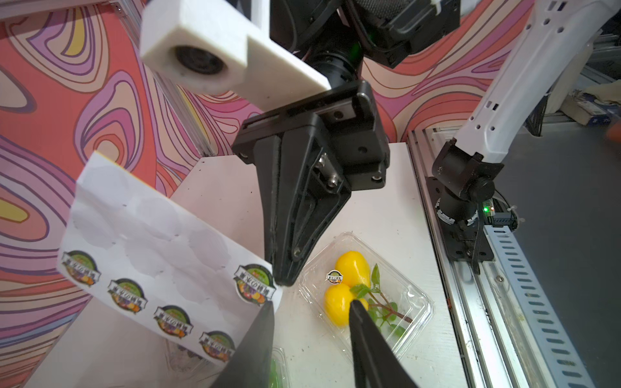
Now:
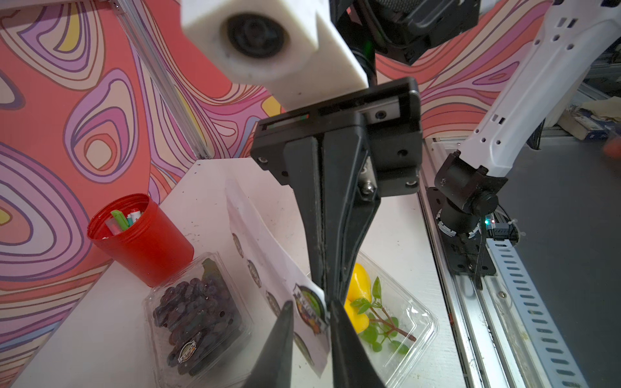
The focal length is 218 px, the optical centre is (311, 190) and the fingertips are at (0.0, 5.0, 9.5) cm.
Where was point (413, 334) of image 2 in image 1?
[410, 316]
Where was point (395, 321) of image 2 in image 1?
[394, 306]
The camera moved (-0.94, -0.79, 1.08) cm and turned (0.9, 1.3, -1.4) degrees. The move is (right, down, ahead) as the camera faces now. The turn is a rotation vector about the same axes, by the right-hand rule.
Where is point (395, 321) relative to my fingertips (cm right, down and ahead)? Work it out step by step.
Same point in image 1: (394, 306)
Lens distortion: small, but non-square pixels can throw off triangulation
Estimated depth ≈ 30.2 cm
Right of the camera ≈ 11.6 cm
Down from the camera ≈ 17.1 cm
From the fingertips = (right, down, depth) - fingertips = (11.6, 17.1, 30.2) - (0.0, 5.0, 9.5) = (11.6, 12.1, 20.7) cm
Between the fingers? no
